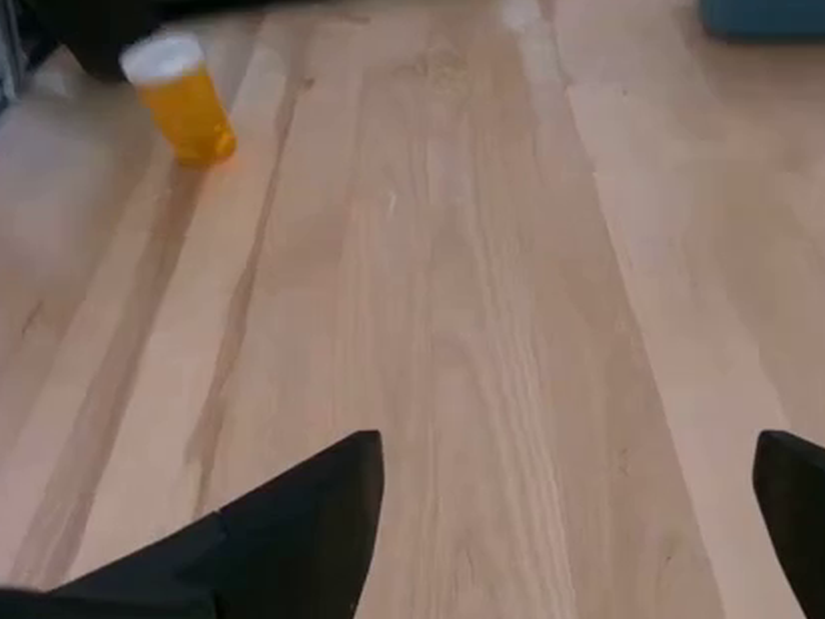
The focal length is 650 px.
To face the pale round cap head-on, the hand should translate 8 inches left and 3 inches up.
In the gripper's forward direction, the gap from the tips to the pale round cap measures 12 inches.
